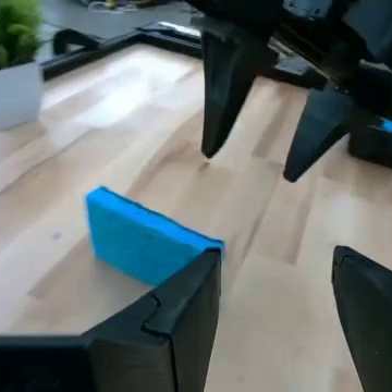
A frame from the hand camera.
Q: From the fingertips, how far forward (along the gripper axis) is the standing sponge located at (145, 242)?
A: That'd be 11.9 cm.
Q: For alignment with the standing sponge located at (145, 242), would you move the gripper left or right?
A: Hmm, left.
